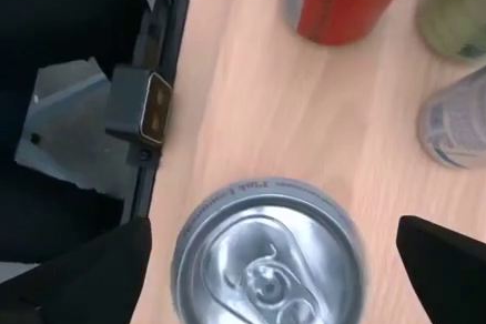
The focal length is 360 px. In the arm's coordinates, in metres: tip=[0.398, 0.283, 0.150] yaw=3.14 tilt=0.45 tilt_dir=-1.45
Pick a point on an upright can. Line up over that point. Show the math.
Upright can: pixel (269, 282)
Where the gripper would land: (279, 228)
Offset right in the image ≈ -0.003 m
Offset up in the image ≈ -0.014 m
Image right, in the arm's axes = (cos(yaw), sin(yaw)) = (cos(3.14), sin(3.14)) = (-1.000, 0.002)
Image up, in the arm's axes = (-sin(yaw), cos(yaw)) = (-0.002, -1.000)
Move = offset right * image right + offset up * image up = -0.003 * (-1.000, 0.002) + (-0.014) * (-0.002, -1.000) = (0.003, 0.014) m
New position = tip + move = (0.398, 0.283) + (0.003, 0.014) = (0.401, 0.297) m
Length of the move = sqrt(0.003^2 + 0.014^2) = 0.014 m
Already lined up (within 0.02 m)? 0.014 < 0.02, so yes
